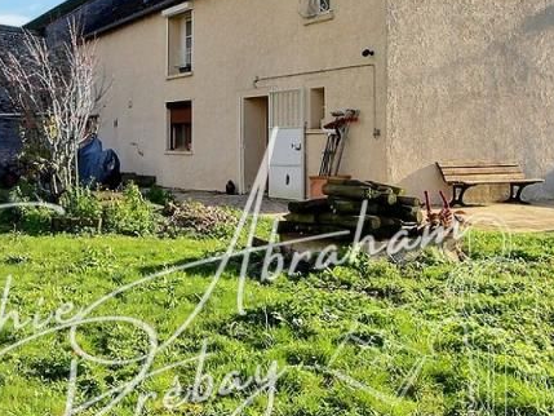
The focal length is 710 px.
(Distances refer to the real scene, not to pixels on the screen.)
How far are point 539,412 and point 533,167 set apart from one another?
467 inches

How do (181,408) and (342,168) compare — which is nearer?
(181,408)

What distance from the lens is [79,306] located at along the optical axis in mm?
5247

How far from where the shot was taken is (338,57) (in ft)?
46.0

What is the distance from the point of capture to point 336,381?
4114mm

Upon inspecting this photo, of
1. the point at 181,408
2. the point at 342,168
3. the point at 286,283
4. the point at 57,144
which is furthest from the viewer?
the point at 342,168

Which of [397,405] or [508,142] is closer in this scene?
[397,405]

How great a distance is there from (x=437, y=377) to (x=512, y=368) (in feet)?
1.59

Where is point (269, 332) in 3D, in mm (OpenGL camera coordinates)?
(-87, -809, -4861)

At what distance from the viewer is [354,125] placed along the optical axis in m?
13.7

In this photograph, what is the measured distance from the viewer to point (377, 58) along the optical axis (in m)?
13.2

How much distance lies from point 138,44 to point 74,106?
10.5 metres

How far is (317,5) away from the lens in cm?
1478

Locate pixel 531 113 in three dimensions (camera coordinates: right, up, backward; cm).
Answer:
(480, 193, -1496)

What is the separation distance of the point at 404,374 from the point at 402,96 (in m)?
9.57

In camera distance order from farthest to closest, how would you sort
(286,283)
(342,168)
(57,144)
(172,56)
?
(172,56) → (342,168) → (57,144) → (286,283)

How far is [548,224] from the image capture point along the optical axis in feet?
36.1

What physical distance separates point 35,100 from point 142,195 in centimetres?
253

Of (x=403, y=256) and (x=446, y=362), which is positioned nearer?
(x=446, y=362)

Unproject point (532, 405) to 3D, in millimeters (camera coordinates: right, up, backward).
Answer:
(1216, -955, -3930)

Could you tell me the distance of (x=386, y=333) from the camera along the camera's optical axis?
495cm

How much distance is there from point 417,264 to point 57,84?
8124mm

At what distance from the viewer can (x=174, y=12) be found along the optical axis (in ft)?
61.6
